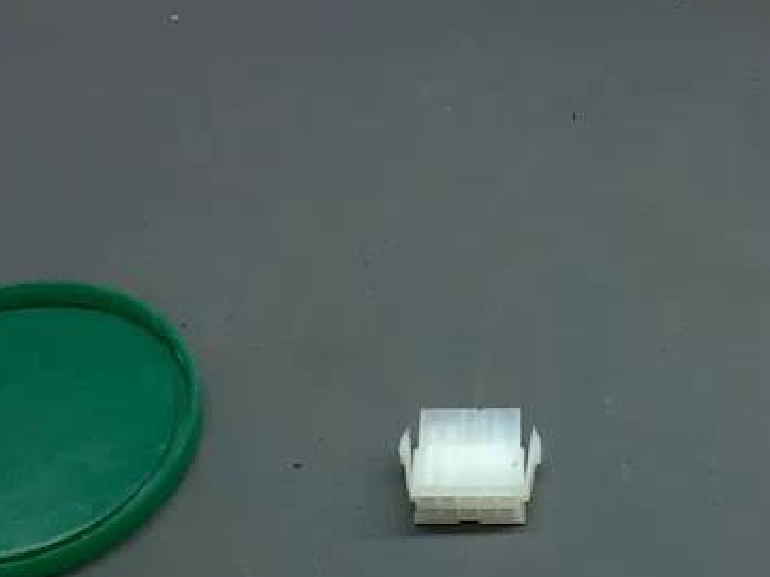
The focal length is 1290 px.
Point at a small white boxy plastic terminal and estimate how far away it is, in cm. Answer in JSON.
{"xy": [469, 471], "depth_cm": 28.2}
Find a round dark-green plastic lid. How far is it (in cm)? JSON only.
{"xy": [18, 426], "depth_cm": 30.3}
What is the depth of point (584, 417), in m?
0.31
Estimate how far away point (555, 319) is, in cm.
32.8
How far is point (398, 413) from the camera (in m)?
0.31
